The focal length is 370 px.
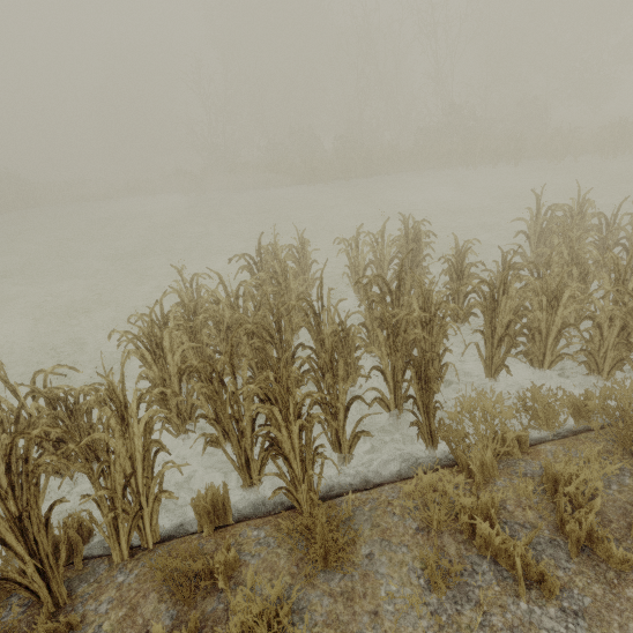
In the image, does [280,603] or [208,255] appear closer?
[280,603]

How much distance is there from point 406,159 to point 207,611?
26.5 meters

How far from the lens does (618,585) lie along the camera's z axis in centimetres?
272

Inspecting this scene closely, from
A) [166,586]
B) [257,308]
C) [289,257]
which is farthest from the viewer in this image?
[289,257]

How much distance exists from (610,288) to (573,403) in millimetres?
1452

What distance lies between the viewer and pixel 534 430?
440cm

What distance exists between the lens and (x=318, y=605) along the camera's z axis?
9.31 ft

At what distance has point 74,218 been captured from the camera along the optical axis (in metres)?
25.7

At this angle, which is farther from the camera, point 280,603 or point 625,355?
point 625,355

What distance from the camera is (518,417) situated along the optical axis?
15.8 ft

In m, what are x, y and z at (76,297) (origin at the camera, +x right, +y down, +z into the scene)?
(-7.55, -0.61, 11.63)

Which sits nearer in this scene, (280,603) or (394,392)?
(280,603)

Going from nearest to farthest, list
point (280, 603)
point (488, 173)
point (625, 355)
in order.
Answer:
point (280, 603) → point (625, 355) → point (488, 173)

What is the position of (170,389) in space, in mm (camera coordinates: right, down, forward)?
(-1567, 784, 3966)

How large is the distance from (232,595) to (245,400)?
1.68 meters

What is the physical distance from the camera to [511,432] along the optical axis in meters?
3.82

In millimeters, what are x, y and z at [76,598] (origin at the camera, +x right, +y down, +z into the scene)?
(-2023, 2381, 3128)

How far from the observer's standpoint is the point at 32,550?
2.93 m

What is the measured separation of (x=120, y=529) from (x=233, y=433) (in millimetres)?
1311

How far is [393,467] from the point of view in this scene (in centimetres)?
428
